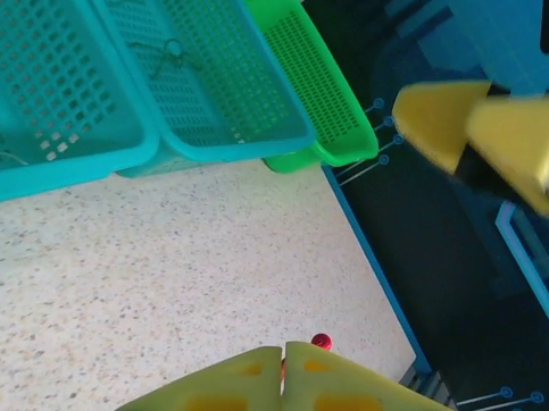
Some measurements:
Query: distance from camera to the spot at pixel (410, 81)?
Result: Around 74.2 cm
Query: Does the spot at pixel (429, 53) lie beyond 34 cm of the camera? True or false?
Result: True
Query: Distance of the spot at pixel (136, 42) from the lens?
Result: Around 53.3 cm
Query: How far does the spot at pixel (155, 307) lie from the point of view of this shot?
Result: Around 38.4 cm
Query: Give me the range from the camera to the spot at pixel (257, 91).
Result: Around 56.6 cm
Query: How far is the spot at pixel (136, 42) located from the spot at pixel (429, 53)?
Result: Around 46.4 cm
